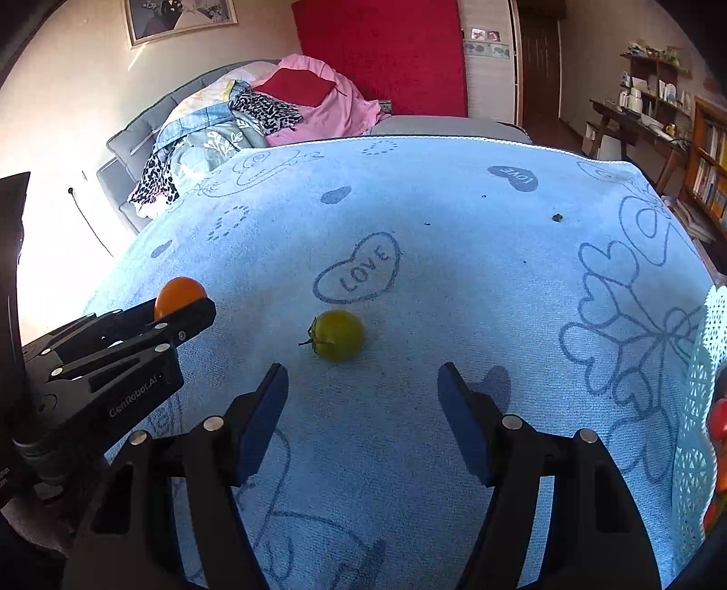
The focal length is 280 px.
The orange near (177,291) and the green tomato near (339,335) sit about 10cm from each other.
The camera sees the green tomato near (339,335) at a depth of 15cm.
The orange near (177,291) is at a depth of 15cm.
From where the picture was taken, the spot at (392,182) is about 29cm away.
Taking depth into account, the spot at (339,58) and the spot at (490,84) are 164cm apart.
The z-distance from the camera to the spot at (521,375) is 13cm.
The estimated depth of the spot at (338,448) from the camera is 13cm.
